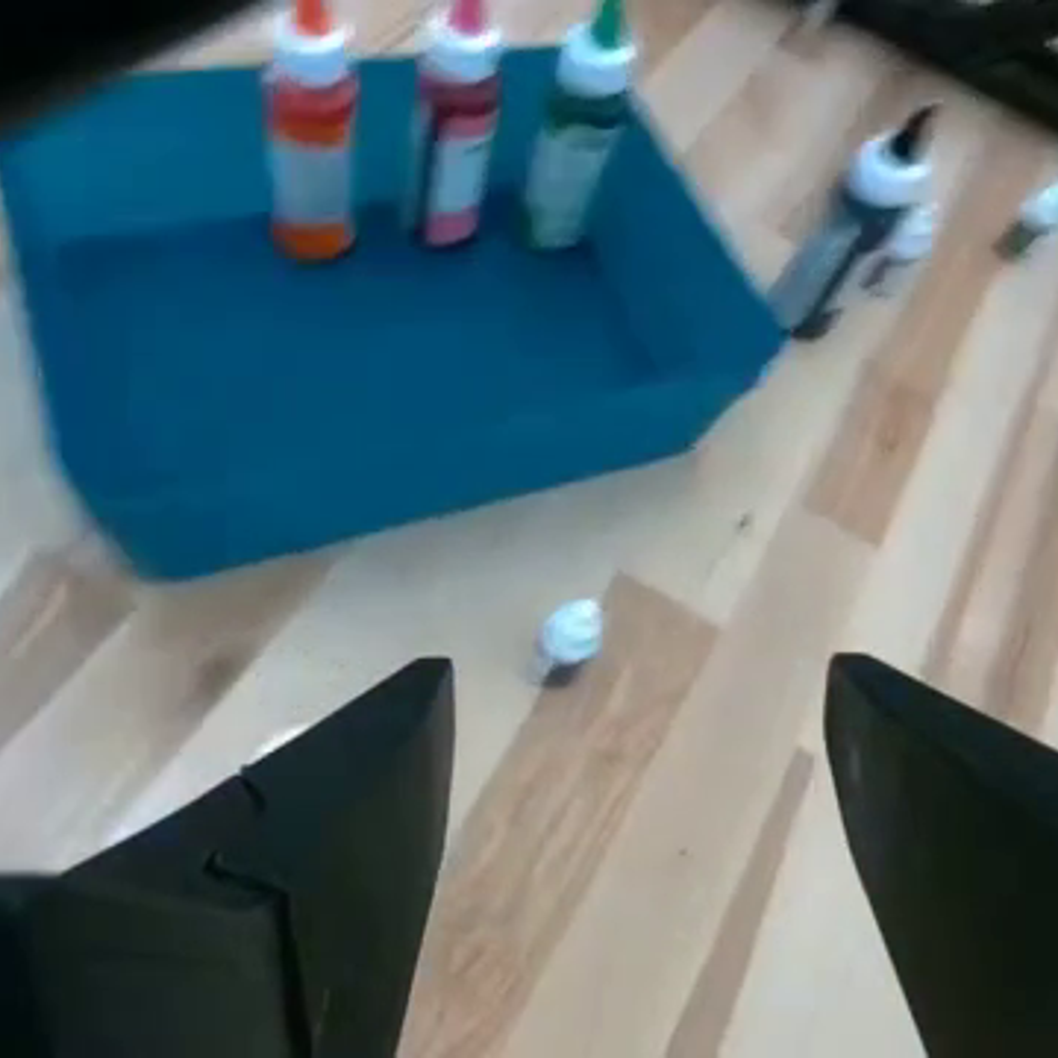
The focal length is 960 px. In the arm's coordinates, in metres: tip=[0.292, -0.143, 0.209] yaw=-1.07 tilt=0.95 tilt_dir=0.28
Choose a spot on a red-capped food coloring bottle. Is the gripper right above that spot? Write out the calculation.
Red-capped food coloring bottle: pixel (454, 119)
Where the gripper would land: (389, 977)
Gap right in the image ~ -0.017 m (as if seen from straight overhead; perspective puts the point's pixel right of the landing spot)
Gap up in the image ~ 0.299 m
Image right, in the arm's axes = (cos(yaw), sin(yaw)) = (cos(-1.07), sin(-1.07)) = (0.480, -0.877)
Image up, in the arm's axes = (-sin(yaw), cos(yaw)) = (0.877, 0.480)
Move = gap right * image right + gap up * image up = -0.017 * (0.480, -0.877) + 0.299 * (0.877, 0.480) = (0.254, 0.158) m
Goal = tip + move = (0.292, -0.143) + (0.254, 0.158) = (0.546, 0.015) m
Distance to move = sqrt(0.254**2 + 0.158**2) = 0.299 m
Lined up (within 0.02 m)? 0.299 >= 0.02, so no
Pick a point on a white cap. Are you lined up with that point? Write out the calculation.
White cap: pixel (571, 630)
Where the gripper would land: (389, 977)
Gap right in the image ~ 0.042 m
Gap up in the image ~ 0.100 m
Image right, in the arm's axes = (cos(yaw), sin(yaw)) = (cos(-1.07), sin(-1.07)) = (0.480, -0.877)
Image up, in the arm's axes = (-sin(yaw), cos(yaw)) = (0.877, 0.480)
Move = gap right * image right + gap up * image up = 0.042 * (0.480, -0.877) + 0.100 * (0.877, 0.480) = (0.108, 0.011) m
Goal = tip + move = (0.292, -0.143) + (0.108, 0.011) = (0.400, -0.132) m
Distance to move = sqrt(0.108**2 + 0.011**2) = 0.109 m
Lined up (within 0.02 m)? 0.109 >= 0.02, so no
